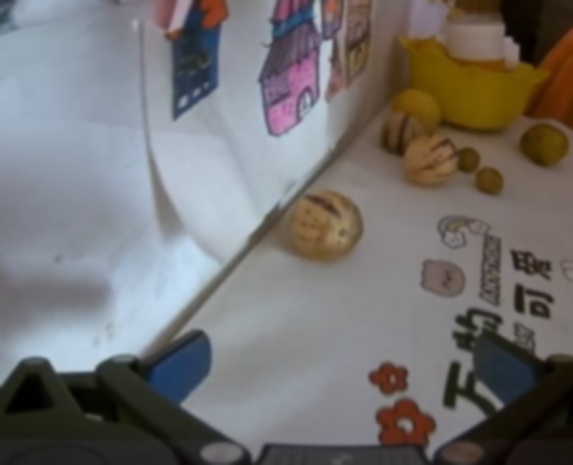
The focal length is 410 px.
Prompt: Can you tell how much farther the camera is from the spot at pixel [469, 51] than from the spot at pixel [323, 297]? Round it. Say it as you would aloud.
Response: twenty centimetres

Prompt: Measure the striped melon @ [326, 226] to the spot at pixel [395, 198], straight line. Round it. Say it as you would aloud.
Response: twelve centimetres

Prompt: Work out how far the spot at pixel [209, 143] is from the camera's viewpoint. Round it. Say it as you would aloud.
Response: twenty-one centimetres

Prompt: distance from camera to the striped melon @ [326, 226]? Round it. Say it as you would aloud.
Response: twenty-six centimetres

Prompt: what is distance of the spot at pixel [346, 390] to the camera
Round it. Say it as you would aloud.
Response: twenty centimetres

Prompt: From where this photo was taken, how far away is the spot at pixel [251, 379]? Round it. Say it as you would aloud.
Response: twenty-one centimetres

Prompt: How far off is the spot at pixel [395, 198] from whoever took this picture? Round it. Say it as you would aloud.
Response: thirty-six centimetres

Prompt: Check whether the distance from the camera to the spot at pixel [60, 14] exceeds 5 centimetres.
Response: yes

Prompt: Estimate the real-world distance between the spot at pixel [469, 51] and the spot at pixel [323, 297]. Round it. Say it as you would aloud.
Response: forty centimetres

